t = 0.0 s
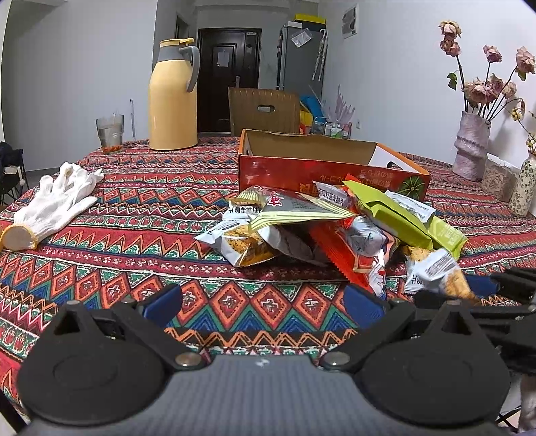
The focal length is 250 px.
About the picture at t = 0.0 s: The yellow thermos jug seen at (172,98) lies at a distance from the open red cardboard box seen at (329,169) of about 45.5cm.
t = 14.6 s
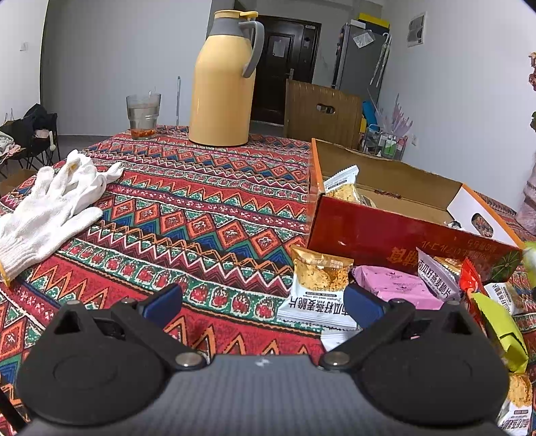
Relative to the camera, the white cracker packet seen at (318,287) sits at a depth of 19.9cm.
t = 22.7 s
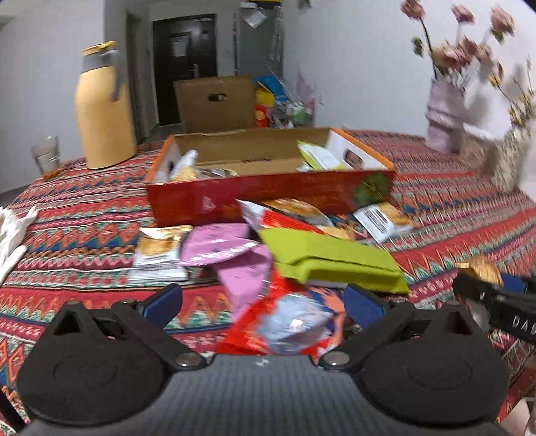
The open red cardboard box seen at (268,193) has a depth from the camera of 29.4cm.
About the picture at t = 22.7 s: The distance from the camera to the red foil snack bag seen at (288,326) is 14.4cm.
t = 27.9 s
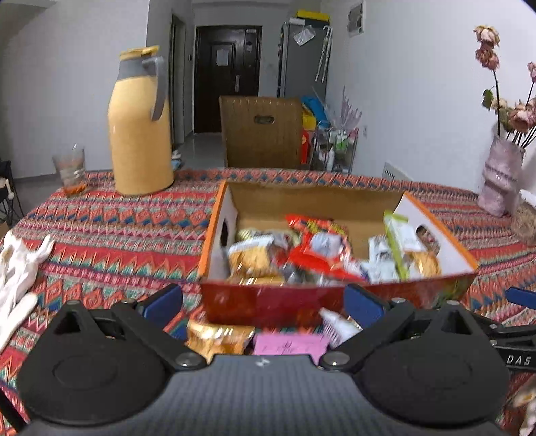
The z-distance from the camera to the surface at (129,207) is 44.1cm.
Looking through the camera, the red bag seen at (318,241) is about 30.2cm away.
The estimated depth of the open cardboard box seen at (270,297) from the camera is 21.1cm.
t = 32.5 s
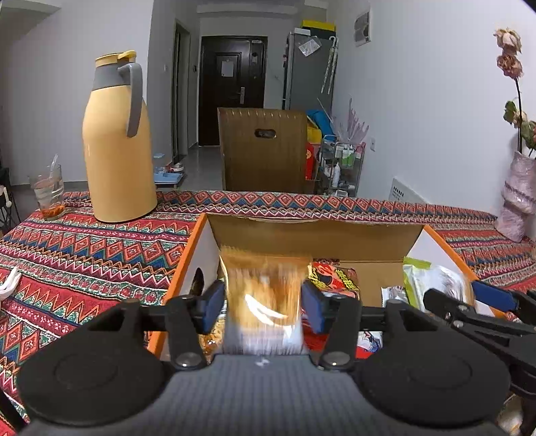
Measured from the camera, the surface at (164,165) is 298.9cm away.
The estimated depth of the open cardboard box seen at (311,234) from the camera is 33.6cm.
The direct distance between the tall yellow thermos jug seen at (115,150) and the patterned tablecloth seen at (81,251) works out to 17.8cm.
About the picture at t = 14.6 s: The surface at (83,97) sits 241.1cm from the camera.
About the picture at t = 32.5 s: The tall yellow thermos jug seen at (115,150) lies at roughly 36.0cm from the camera.
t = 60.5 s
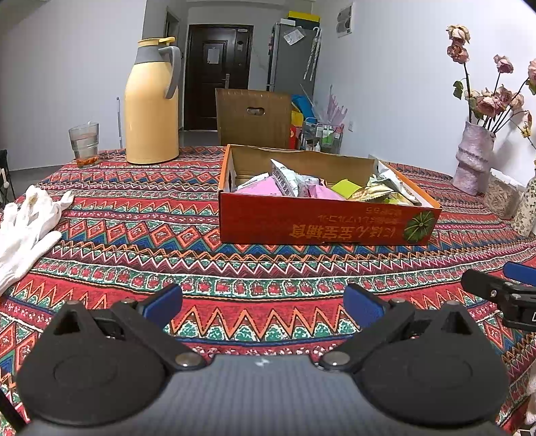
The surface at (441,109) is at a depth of 91.4cm.
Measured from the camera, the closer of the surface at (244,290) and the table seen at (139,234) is the surface at (244,290).
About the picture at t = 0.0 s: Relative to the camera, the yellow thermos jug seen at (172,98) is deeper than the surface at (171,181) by 13.4cm.
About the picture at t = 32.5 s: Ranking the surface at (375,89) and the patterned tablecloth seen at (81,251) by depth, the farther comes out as the surface at (375,89).
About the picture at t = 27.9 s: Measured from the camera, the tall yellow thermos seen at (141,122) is 42.0cm away.
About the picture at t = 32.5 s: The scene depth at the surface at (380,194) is 162.0cm.
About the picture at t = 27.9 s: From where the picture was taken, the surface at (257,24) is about 356.1cm away.
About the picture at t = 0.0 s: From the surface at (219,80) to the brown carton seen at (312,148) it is 456.1cm.
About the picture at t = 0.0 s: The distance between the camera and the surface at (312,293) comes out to 21.8cm.
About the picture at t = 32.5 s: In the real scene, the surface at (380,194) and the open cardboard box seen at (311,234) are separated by 148.6cm, point to point.
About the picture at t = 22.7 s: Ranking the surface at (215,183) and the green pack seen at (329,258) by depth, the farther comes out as the surface at (215,183).
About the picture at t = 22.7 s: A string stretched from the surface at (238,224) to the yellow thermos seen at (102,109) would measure 46.7cm.
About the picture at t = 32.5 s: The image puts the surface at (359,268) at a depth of 34.8cm.
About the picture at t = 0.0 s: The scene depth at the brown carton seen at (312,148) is 56.2cm.
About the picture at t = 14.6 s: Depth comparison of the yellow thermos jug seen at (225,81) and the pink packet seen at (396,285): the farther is the yellow thermos jug.
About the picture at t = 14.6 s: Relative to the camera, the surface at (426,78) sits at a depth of 147.8cm.
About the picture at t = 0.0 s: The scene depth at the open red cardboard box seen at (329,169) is 35.3cm.
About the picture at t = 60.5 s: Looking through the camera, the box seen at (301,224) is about 30.6cm away.
